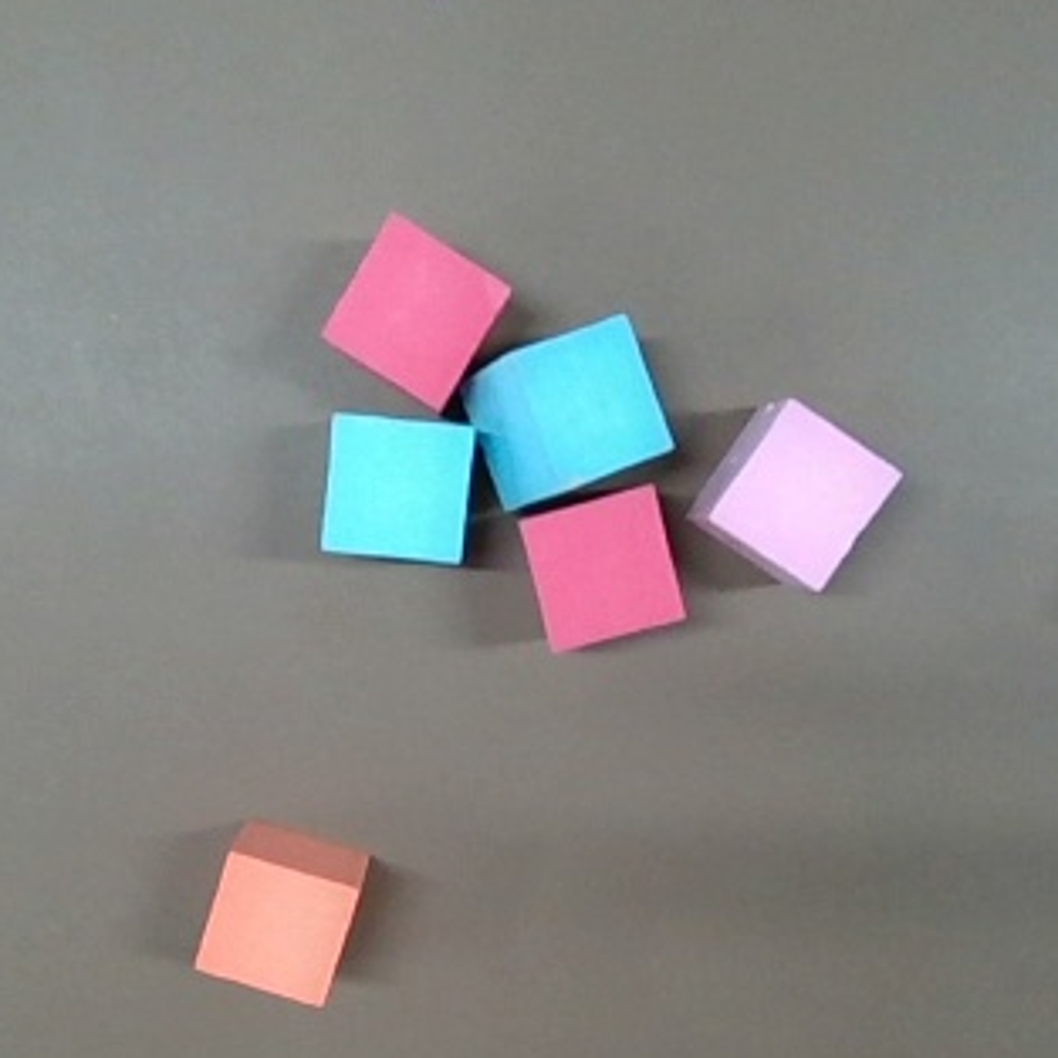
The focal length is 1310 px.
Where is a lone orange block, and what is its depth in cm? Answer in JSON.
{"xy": [282, 914], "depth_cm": 59.5}
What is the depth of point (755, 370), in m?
0.612
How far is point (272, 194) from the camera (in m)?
0.598
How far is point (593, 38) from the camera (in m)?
0.586
